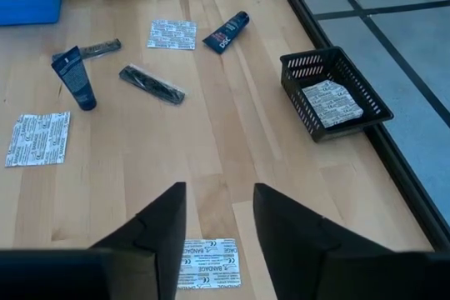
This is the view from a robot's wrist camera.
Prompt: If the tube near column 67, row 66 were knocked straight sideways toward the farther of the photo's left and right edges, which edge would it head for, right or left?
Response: Right.

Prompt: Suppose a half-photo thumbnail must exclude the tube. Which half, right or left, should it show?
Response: Right.

